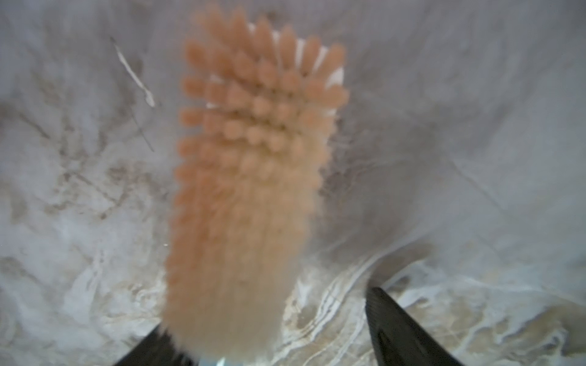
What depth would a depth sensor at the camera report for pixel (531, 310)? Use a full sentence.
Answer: The camera's distance to pixel (531, 310) comes out to 3.7 in.
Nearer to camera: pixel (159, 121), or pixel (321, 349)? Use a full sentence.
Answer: Measured from the camera, the closer of pixel (159, 121) and pixel (321, 349) is pixel (159, 121).
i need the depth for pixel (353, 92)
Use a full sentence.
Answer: The camera sees pixel (353, 92) at a depth of 2.4 in.
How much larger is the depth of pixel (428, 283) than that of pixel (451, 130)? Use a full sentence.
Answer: Seen from the camera, pixel (428, 283) lies further off than pixel (451, 130) by about 1.1 in.
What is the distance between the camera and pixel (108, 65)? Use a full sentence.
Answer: Pixel (108, 65) lies at roughly 2.5 in from the camera.
